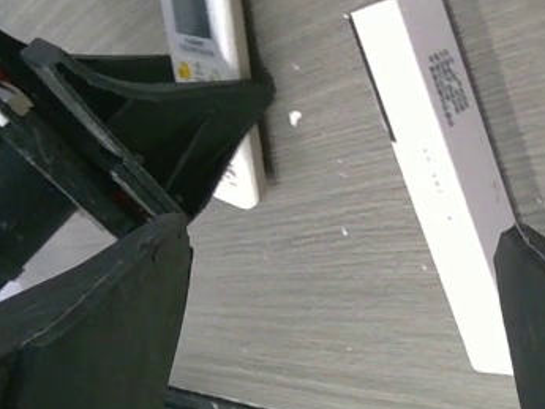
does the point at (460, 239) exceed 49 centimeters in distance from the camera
No.

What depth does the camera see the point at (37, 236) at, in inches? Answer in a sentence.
The distance from the camera to the point at (37, 236) is 11.4 inches.

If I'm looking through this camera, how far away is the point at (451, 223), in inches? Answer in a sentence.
The point at (451, 223) has a depth from the camera of 9.9 inches.

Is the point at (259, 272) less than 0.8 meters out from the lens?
Yes.

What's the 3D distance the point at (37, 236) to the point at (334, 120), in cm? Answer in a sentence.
Measured in 3D, the distance from the point at (37, 236) to the point at (334, 120) is 13.7 centimeters.

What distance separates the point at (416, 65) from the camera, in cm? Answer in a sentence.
The range from the camera to the point at (416, 65) is 23.4 centimeters.

